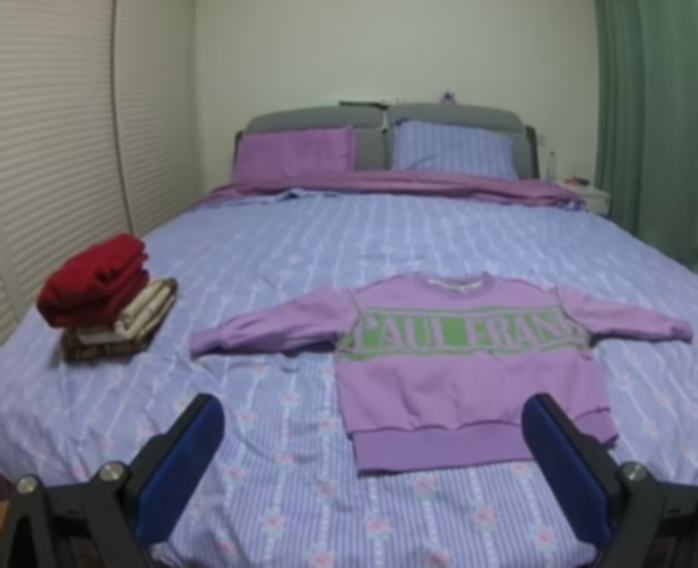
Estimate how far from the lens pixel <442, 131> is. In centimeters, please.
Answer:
186 centimeters.
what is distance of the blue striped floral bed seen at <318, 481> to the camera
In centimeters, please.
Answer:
33 centimeters.
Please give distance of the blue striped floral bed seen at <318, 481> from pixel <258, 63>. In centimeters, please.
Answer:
255 centimeters.
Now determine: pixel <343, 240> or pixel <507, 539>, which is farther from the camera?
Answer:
Pixel <343, 240>.
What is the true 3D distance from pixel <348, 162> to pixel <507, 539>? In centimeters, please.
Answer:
191 centimeters.
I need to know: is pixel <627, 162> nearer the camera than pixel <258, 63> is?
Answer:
Yes.
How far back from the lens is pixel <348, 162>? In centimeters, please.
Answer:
191 centimeters.
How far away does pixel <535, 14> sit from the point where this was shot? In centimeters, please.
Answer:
169 centimeters.
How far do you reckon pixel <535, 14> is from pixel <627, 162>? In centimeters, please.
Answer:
120 centimeters.
